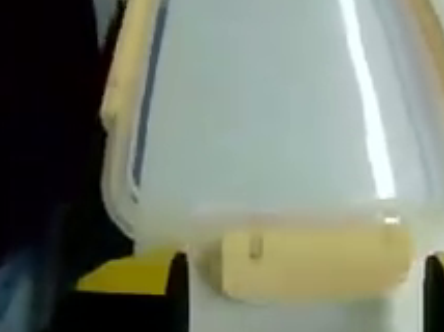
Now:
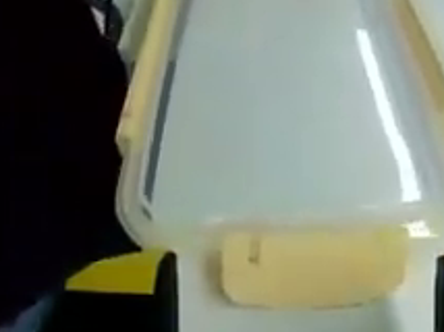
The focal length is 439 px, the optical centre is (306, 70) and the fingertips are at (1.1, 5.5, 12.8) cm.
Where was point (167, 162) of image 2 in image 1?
[154, 140]
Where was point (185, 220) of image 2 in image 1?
[174, 207]
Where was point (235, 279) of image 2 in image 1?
[234, 275]
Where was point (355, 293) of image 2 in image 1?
[354, 291]
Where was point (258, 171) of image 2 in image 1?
[252, 151]
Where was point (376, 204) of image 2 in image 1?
[363, 196]
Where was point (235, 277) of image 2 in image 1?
[234, 273]
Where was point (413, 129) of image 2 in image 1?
[418, 112]
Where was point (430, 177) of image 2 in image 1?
[431, 167]
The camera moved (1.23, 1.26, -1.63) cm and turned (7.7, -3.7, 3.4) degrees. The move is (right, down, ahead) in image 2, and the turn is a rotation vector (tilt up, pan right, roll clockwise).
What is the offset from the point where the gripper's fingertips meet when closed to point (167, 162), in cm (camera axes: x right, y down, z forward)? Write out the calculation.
In image 1: (154, 140)
Lens distortion: small
Without the rotation = (154, 140) rotated by (-7.7, 3.7, -3.4) degrees = (187, 208)
Parallax in y = 208 − 162 = 46 px
Pixels from centre = 208 − 70 = 138 px
Depth = (focal length × move down − pixels from centre × move ahead) / parallax = (439 × 1.26 − 138 × (-1.63)) / 46 = (553.14 − (-224.94)) / 46 = 778.08 / 46 = 16.9 cm
Right of the camera ≈ -5.7 cm
Down from the camera ≈ 3.7 cm
From the fingertips = (right, down, depth) − fingertips = (-5.7, 3.7, 16.9) − (1.1, 5.5, 12.8) = (-6.8, -1.8, 4.1) cm
If I closed now, would that point be between the fingertips? no
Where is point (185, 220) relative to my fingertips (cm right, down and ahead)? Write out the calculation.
In image 1: (174, 207)
Lens distortion: large, but it has little effect on this depth
Without the rotation = (174, 207) rotated by (-7.7, 3.7, -3.4) degrees = (209, 279)
Parallax in y = 279 − 220 = 59 px
Pixels from centre = 279 − 70 = 209 px
Depth = (focal length × move down − pixels from centre × move ahead) / parallax = (439 × 1.26 − 209 × (-1.63)) / 59 = (553.14 − (-340.67)) / 59 = 893.81 / 59 = 15.1 cm
Right of the camera ≈ -4.5 cm
Down from the camera ≈ 5.6 cm
From the fingertips = (right, down, depth) − fingertips = (-4.5, 5.6, 15.1) − (1.1, 5.5, 12.8) = (-5.6, 0.1, 2.3) cm
If I closed now, would that point be between the fingertips? no
